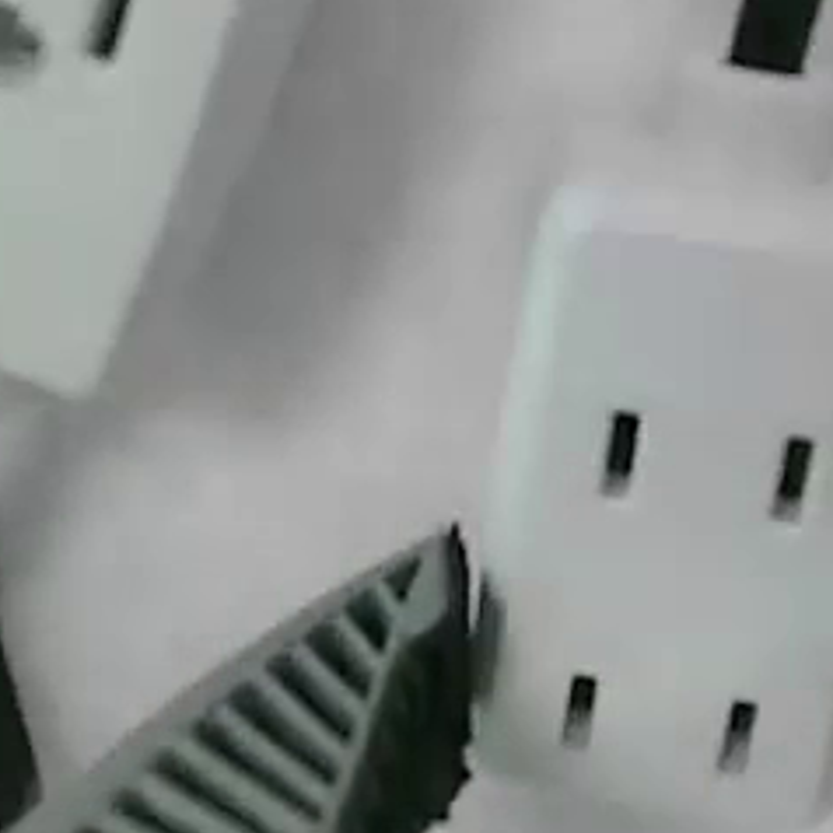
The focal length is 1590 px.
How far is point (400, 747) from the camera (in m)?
0.107
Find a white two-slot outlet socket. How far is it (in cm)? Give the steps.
Position in the image: (701, 456)
Edge pixels: (647, 812), (776, 75)
Apparent size = sqrt((776 - 647)^2 + (812 - 75)^2) = 748 px
True size: about 5.6 cm
Depth = focal length * true size / apparent size = 1590 * 5.6 / 748 = 11.9 cm
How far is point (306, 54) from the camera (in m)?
0.114
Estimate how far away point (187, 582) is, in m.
0.134
